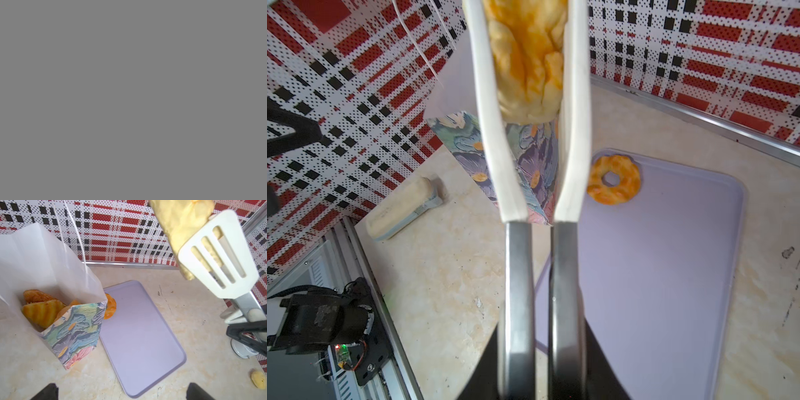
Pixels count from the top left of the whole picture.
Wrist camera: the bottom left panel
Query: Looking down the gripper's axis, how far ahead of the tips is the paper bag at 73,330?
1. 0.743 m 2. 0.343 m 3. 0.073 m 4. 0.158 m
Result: 4
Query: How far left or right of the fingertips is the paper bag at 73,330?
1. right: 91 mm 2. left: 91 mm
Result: 2
